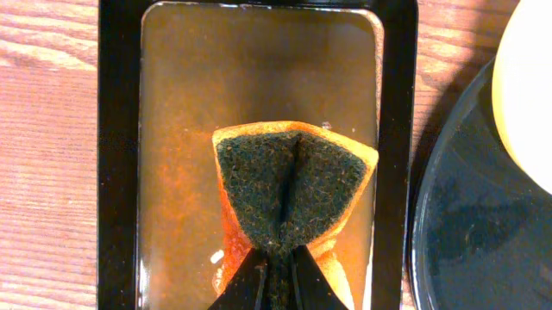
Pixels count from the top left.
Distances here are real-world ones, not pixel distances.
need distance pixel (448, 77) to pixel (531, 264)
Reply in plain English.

That's roughly 0.158 meters.

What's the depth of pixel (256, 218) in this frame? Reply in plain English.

That's 0.083 meters.

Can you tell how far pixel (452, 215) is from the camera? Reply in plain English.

0.209 meters from the camera.

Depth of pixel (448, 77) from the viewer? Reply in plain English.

Close to 0.209 meters.

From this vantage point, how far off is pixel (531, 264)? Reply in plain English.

Depth: 0.214 meters.

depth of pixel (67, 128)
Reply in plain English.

Depth: 0.202 meters.

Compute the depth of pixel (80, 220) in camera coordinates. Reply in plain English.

The camera is 0.205 meters from pixel (80, 220).

